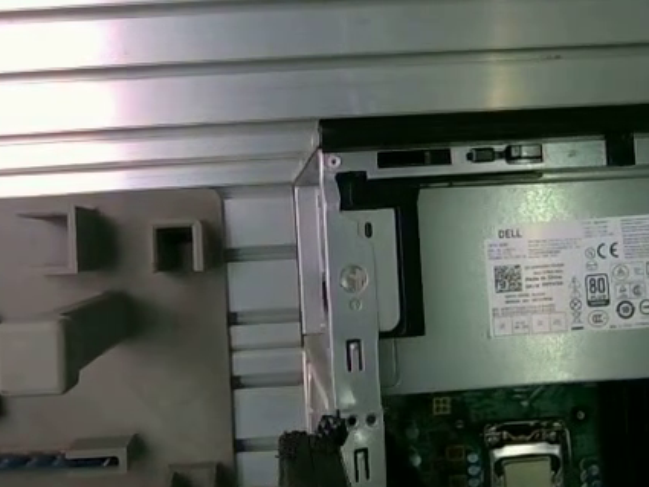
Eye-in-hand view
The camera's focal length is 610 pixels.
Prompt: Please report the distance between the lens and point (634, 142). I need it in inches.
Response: 8.9 in.

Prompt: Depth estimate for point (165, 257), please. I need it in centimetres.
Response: 34.7 cm from the camera.

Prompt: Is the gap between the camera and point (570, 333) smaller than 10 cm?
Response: no

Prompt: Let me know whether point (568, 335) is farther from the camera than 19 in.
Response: no

